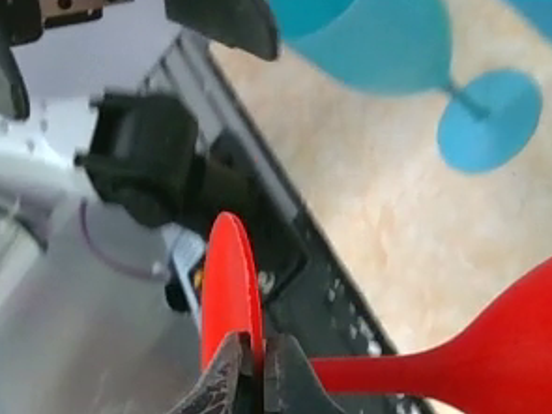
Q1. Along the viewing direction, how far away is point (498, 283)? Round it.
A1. 42 cm

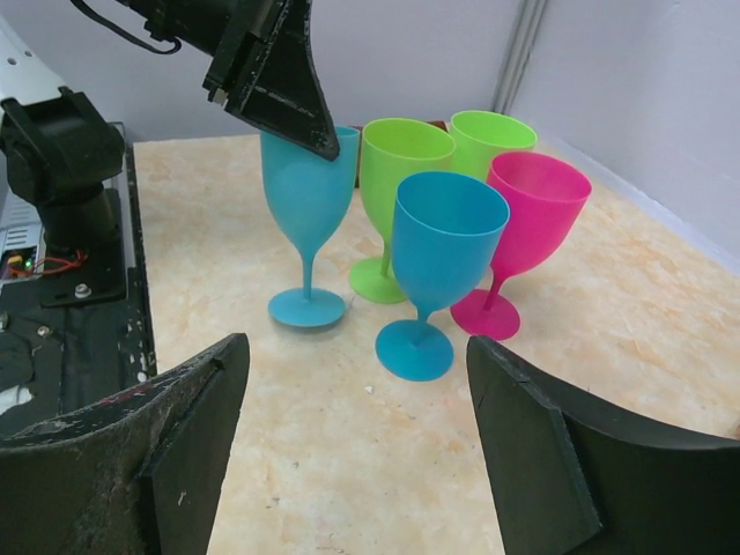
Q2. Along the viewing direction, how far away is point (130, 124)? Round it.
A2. 70 cm

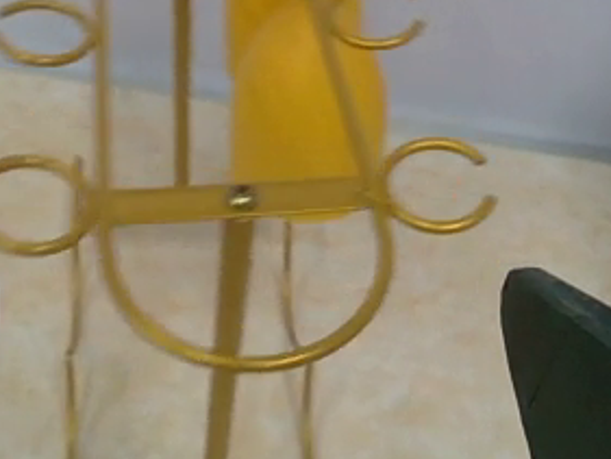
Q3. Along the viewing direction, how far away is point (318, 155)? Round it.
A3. 40 cm

